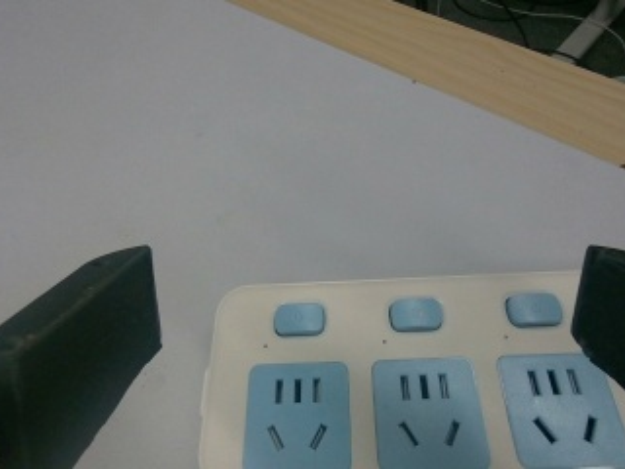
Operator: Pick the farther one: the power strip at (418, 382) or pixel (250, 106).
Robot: pixel (250, 106)
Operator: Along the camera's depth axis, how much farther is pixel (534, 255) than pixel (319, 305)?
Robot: 37 mm
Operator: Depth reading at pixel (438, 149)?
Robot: 231 mm
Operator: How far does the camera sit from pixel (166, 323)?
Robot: 191 mm
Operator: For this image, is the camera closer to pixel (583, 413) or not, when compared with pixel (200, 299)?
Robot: yep
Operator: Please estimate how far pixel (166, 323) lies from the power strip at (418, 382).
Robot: 113 mm
